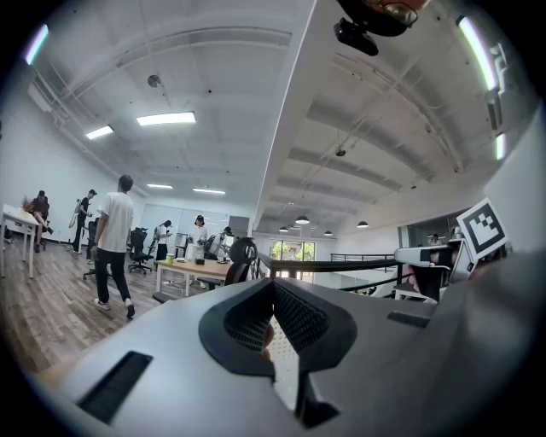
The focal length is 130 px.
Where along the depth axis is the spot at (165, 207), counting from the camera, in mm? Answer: 4709 mm
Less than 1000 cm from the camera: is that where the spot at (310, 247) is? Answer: Yes
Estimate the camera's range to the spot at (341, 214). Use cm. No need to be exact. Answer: 691 cm
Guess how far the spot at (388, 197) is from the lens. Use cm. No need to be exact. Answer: 482 cm
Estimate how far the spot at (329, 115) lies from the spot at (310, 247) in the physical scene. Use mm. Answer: 5618 mm
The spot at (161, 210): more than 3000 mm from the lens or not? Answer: Yes
